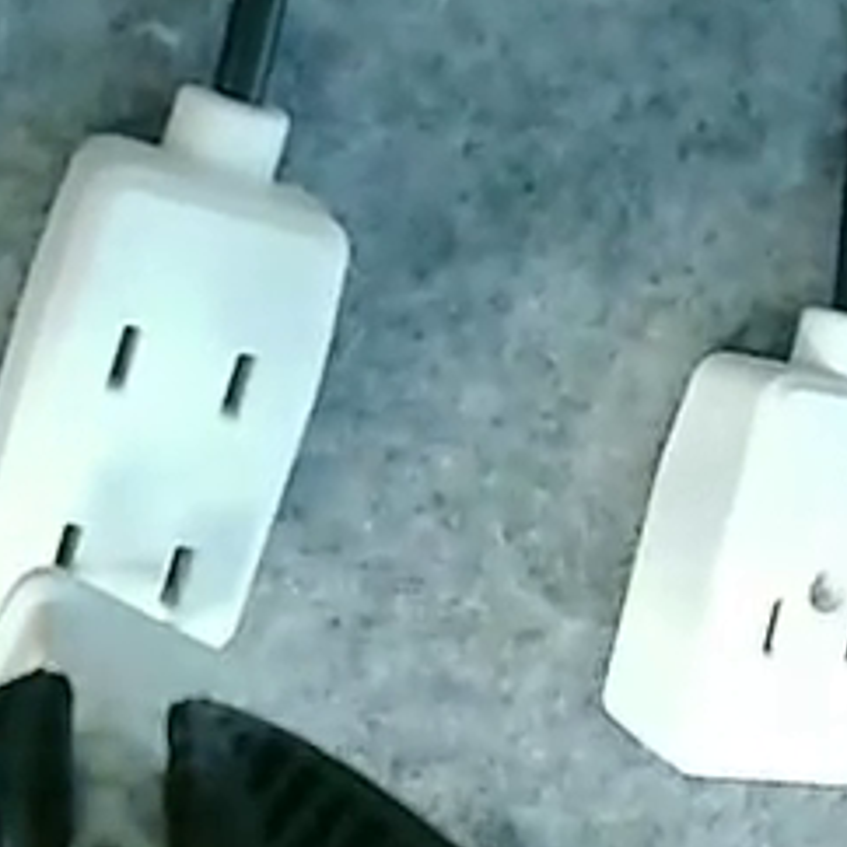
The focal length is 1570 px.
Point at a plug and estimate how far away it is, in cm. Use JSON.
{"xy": [785, 547], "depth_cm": 18.5}
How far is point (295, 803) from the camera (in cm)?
11.3
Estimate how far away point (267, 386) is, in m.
0.158
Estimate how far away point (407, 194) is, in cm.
17.7
